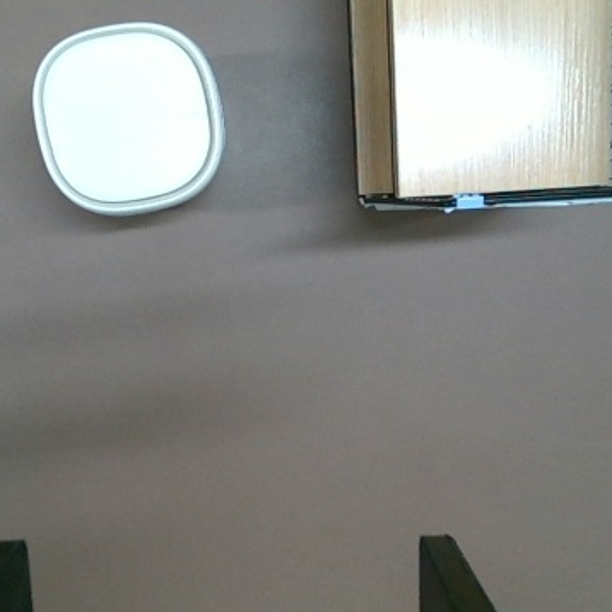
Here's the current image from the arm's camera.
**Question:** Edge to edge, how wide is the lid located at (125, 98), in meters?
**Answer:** 0.131 meters

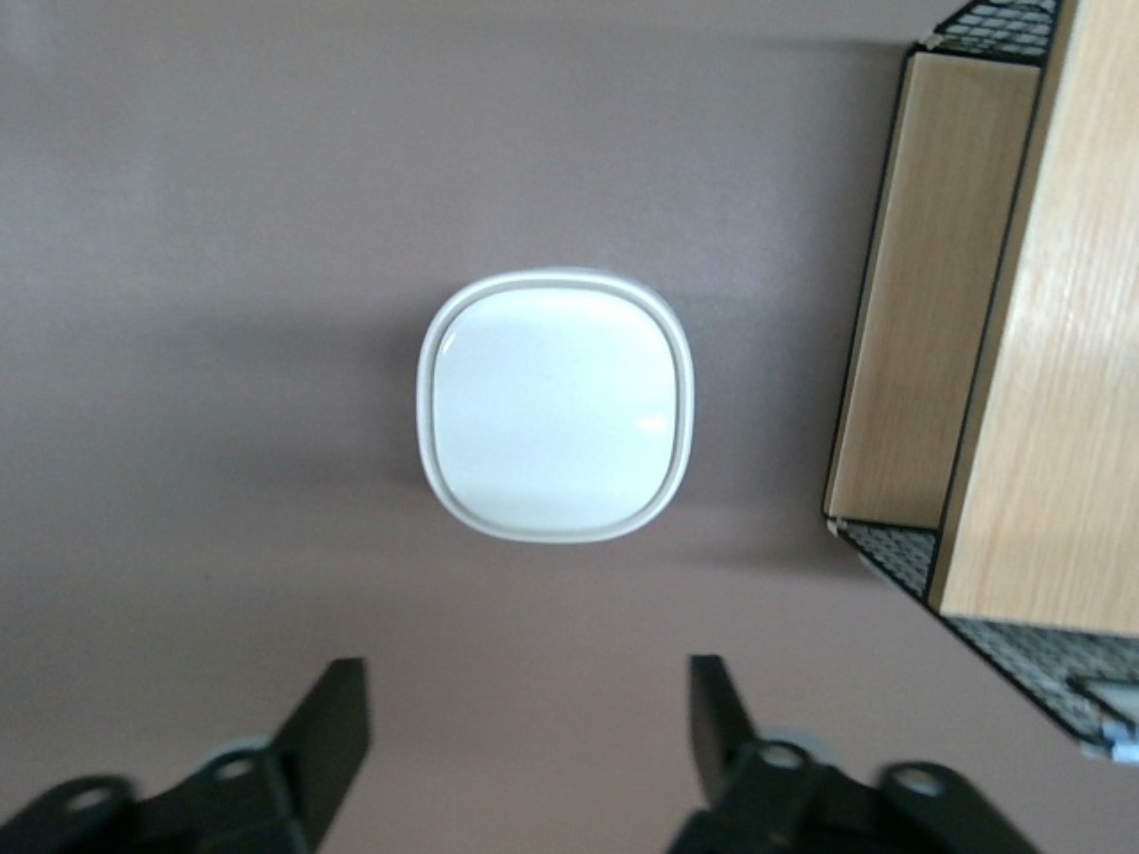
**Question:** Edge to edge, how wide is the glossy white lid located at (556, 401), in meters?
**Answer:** 0.130 meters

